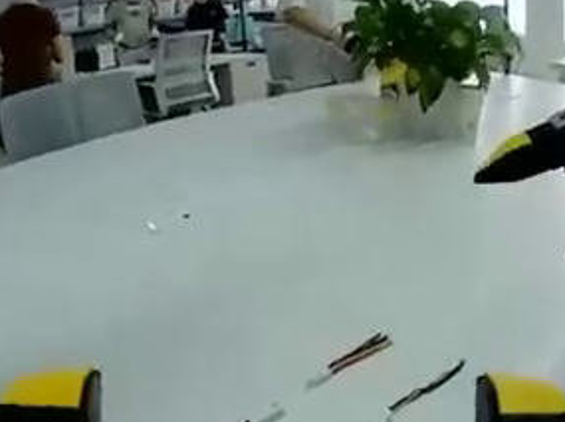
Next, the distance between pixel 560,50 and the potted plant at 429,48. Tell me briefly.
Around 202.4 inches, point to point.
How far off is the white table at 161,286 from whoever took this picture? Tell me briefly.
Somewhere near 16.7 inches.
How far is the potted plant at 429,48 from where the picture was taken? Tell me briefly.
Maybe 29.5 inches.
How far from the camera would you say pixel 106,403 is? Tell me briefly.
Estimated at 11.0 inches.
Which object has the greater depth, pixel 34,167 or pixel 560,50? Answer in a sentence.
That's pixel 560,50.
